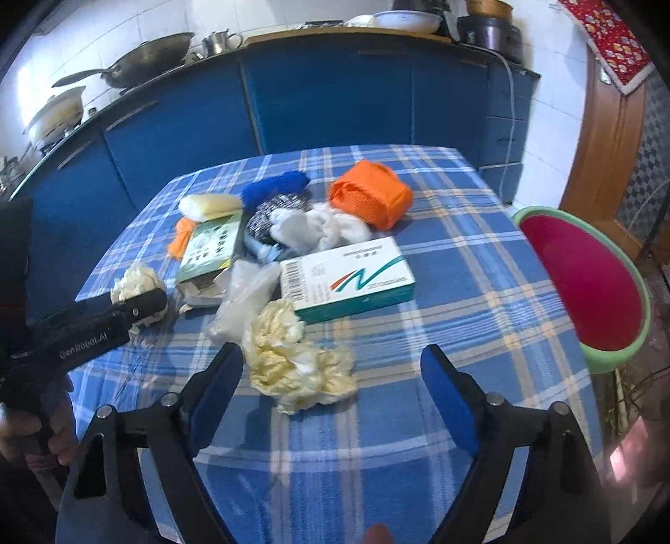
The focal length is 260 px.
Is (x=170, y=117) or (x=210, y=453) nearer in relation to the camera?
(x=210, y=453)

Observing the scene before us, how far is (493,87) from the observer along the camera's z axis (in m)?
0.637

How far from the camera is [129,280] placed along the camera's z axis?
168mm

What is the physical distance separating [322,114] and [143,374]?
0.670m

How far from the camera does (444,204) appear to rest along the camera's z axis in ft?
0.833

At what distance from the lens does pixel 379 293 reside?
0.542ft

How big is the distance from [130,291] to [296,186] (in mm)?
195

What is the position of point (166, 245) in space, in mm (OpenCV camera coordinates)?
(-208, -40, 274)

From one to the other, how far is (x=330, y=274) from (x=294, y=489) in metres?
0.140

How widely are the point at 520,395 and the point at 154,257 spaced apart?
37.7cm

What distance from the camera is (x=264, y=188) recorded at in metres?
0.253

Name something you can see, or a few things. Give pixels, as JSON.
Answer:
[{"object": "clear plastic bag", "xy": [245, 299]}]

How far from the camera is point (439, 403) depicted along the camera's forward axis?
0.281 feet

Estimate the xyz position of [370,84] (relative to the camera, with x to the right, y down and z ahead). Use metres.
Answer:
(0.104, -0.524, 0.552)

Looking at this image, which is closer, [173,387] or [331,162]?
[173,387]

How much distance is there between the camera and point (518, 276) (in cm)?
17.5

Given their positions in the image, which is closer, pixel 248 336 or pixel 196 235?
pixel 248 336

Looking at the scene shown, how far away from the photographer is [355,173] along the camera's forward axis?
21.9cm
